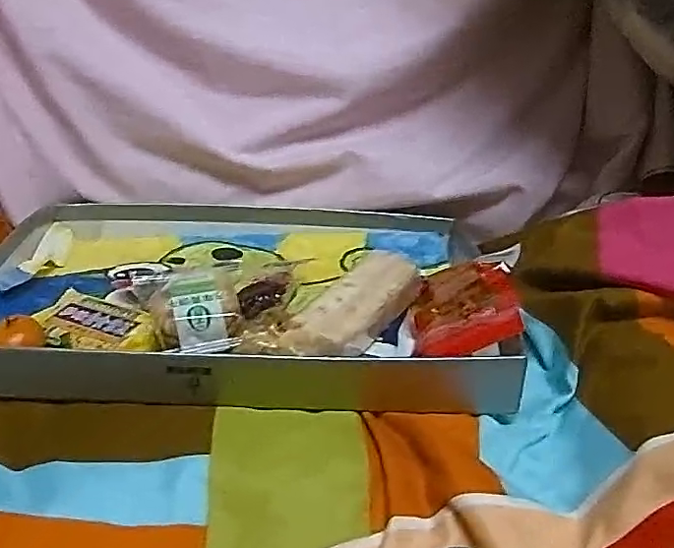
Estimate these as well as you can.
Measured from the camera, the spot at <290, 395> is 15.2 in away.
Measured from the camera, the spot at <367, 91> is 24.0 in away.
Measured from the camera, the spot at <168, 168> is 23.7 in away.
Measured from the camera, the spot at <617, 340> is 16.3 in away.
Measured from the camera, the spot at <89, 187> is 23.6 in away.
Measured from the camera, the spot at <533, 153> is 25.1 in away.
